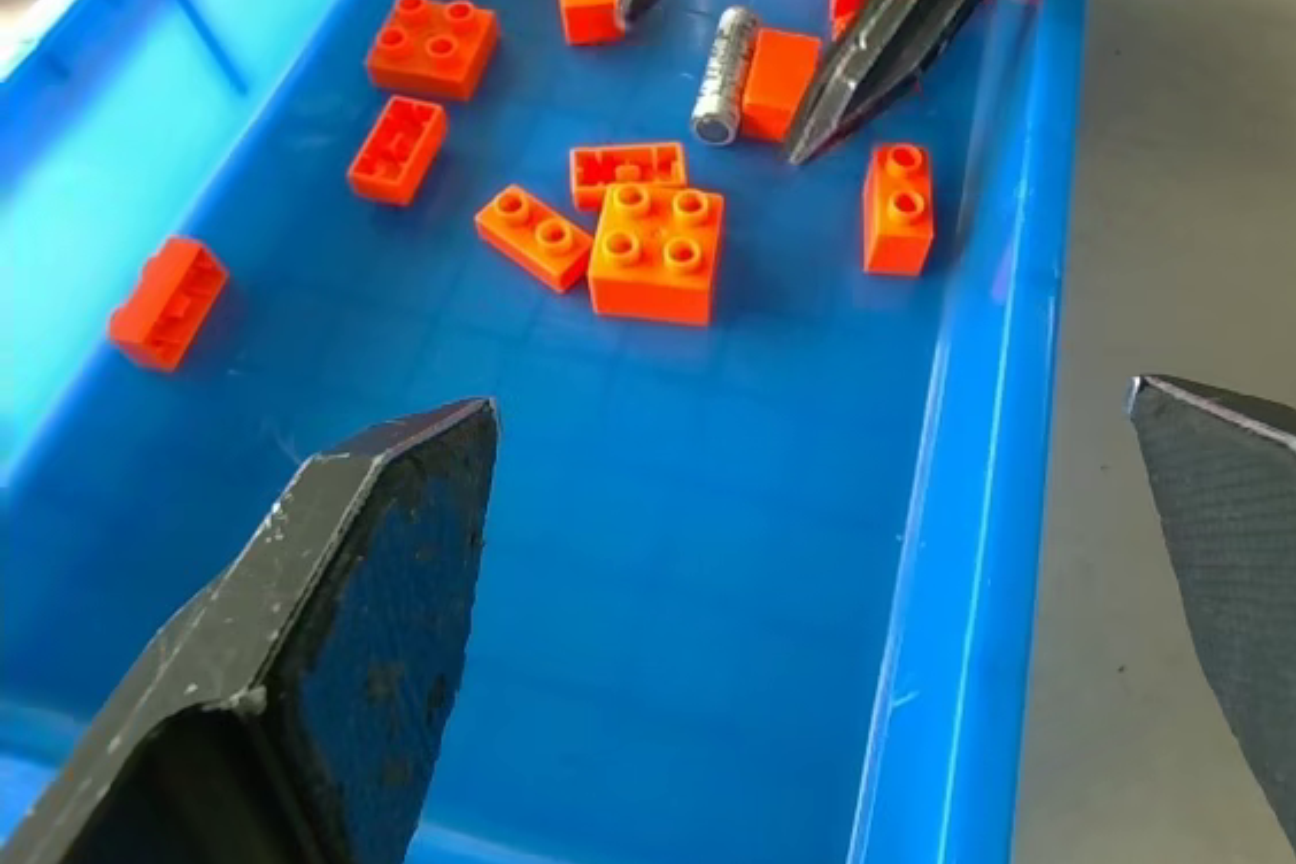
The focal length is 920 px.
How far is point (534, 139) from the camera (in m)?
0.260
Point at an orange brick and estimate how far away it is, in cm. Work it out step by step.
Pixel: (656, 244)
Opposite edges: (647, 317), (662, 189)
Span in the image = √((662 − 647)² + (317 − 189)²) = 129 px
True span ≈ 3.2 cm
Distance from the camera = focal length × true span ÷ span in the image = 920 × 3.2 ÷ 129 = 22.8 cm
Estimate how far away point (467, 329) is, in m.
0.229
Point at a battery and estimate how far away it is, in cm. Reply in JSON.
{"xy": [718, 106], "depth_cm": 24.9}
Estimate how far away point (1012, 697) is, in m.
0.143
